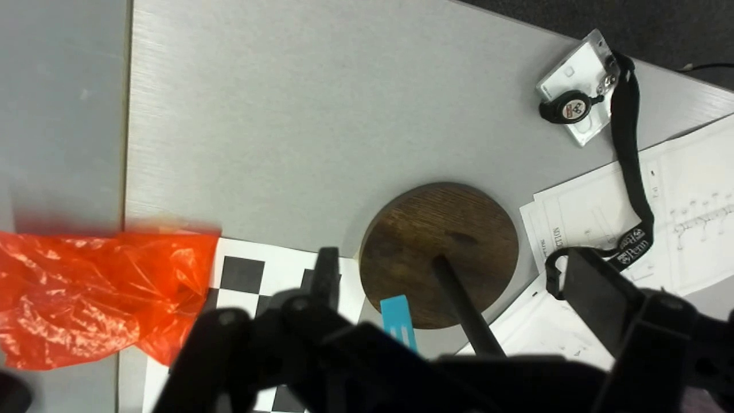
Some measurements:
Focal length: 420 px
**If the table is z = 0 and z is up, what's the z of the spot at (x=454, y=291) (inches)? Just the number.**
3.1

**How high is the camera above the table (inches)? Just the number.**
14.9

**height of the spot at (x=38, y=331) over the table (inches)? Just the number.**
1.0

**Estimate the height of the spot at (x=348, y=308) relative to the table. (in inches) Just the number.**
0.0

